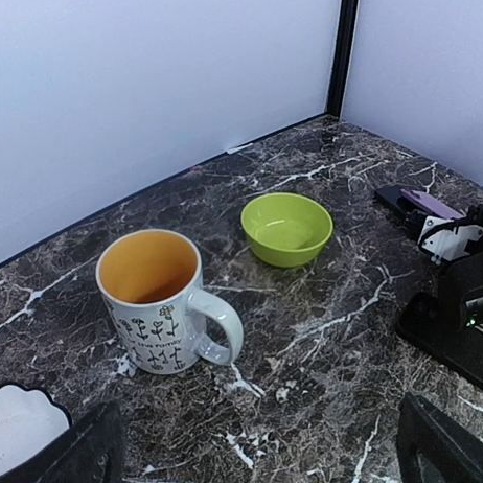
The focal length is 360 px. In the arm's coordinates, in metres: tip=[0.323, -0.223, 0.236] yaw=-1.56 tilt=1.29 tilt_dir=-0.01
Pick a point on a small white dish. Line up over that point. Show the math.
Small white dish: pixel (9, 422)
Going straight down, the gripper lands: below the image
Gap right in the image ~ -0.228 m
Gap up in the image ~ 0.044 m
Image right, in the arm's axes = (cos(yaw), sin(yaw)) = (cos(-1.56), sin(-1.56)) = (0.011, -1.000)
Image up, in the arm's axes = (-sin(yaw), cos(yaw)) = (1.000, 0.011)
Move = gap right * image right + gap up * image up = -0.228 * (0.011, -1.000) + 0.044 * (1.000, 0.011) = (0.041, 0.228) m
Target = tip + move = (0.323, -0.223) + (0.041, 0.228) = (0.364, 0.005) m
Length of the move = sqrt(0.041**2 + 0.228**2) = 0.232 m
Lined up before the move (within 0.02 m)? 0.232 >= 0.02, so no
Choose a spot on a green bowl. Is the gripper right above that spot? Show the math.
Green bowl: pixel (286, 226)
Going straight down, the gripper lands: below the image
Gap right in the image ~ 0.051 m
Gap up in the image ~ 0.342 m
Image right, in the arm's axes = (cos(yaw), sin(yaw)) = (cos(-1.56), sin(-1.56)) = (0.011, -1.000)
Image up, in the arm's axes = (-sin(yaw), cos(yaw)) = (1.000, 0.011)
Move = gap right * image right + gap up * image up = 0.051 * (0.011, -1.000) + 0.342 * (1.000, 0.011) = (0.343, -0.047) m
Target = tip + move = (0.323, -0.223) + (0.343, -0.047) = (0.666, -0.270) m
Length of the move = sqrt(0.343**2 + (-0.047)**2) = 0.346 m
Lined up (within 0.02 m)? 0.346 >= 0.02, so no
